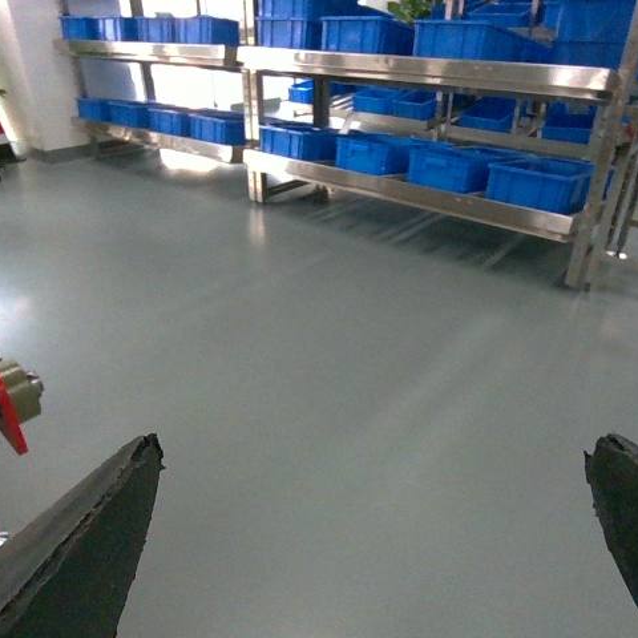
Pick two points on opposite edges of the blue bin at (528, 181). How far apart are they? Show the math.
Actual size ≈ 41.4 cm
Edge pixels: (490, 176), (587, 189)
Apparent size = √((587 - 490)² + (189 - 176)²) = 98 px
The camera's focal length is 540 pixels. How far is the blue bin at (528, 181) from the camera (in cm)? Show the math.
Distance = focal length × actual size / apparent size = 540 × 41.4 / 98 = 228.1 cm
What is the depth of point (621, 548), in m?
0.095
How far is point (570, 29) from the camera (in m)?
2.333
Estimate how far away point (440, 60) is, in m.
2.217
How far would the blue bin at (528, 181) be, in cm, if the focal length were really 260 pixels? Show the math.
Distance = focal length × actual size / apparent size = 260 × 41.4 / 98 = 109.8 cm
